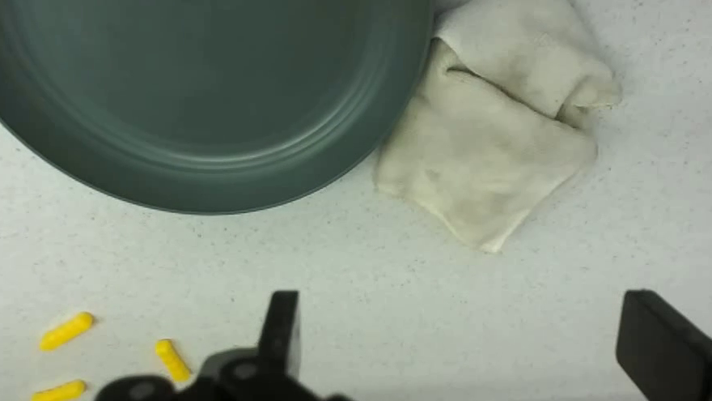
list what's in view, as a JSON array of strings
["dark green plate", "off-white cloth", "small yellow capsule-shaped pieces", "black gripper fingers", "speckled white surface"]
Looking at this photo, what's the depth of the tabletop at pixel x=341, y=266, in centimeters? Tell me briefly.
Around 48.3 cm.
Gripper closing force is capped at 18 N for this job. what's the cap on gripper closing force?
18 N
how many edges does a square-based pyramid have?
8 edges
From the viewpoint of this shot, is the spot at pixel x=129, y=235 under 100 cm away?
Yes.
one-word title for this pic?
Tabletop
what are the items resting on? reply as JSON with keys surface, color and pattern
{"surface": "countertop or tabletop", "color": "white", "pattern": "speckled"}
